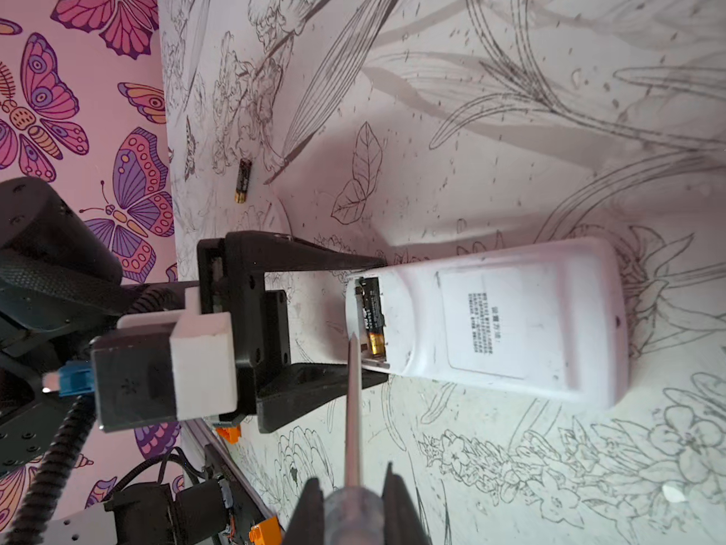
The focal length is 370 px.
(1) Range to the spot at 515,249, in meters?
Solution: Approx. 0.153 m
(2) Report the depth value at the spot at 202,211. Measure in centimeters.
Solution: Approx. 52.2 cm
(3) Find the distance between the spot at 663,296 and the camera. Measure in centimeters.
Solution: Approx. 12.5 cm
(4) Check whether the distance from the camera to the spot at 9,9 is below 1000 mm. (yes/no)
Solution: Yes
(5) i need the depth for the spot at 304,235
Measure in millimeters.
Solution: Approx. 304 mm
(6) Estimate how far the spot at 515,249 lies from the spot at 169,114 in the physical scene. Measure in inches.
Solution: Approx. 25.4 in
